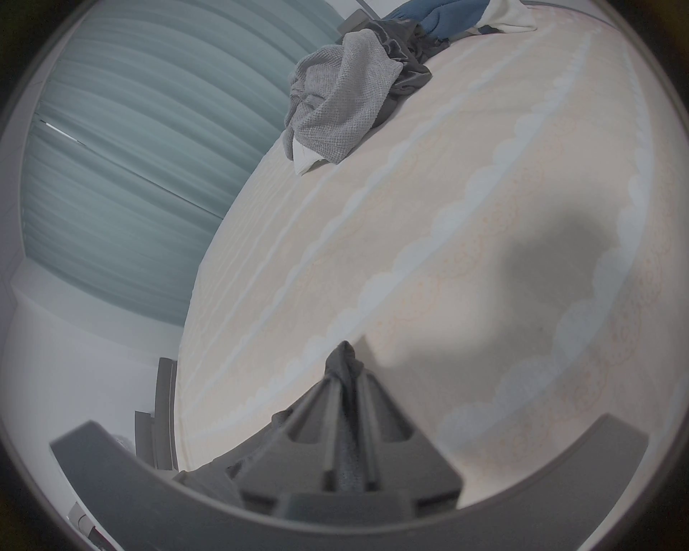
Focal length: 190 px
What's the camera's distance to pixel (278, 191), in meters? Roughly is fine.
0.31 meters
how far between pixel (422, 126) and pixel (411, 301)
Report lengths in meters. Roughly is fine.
0.15 meters
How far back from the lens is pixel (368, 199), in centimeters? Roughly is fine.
14 centimeters
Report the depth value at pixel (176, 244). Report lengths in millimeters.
1224 millimeters
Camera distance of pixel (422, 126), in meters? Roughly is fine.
0.12 meters
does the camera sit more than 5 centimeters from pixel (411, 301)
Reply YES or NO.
YES
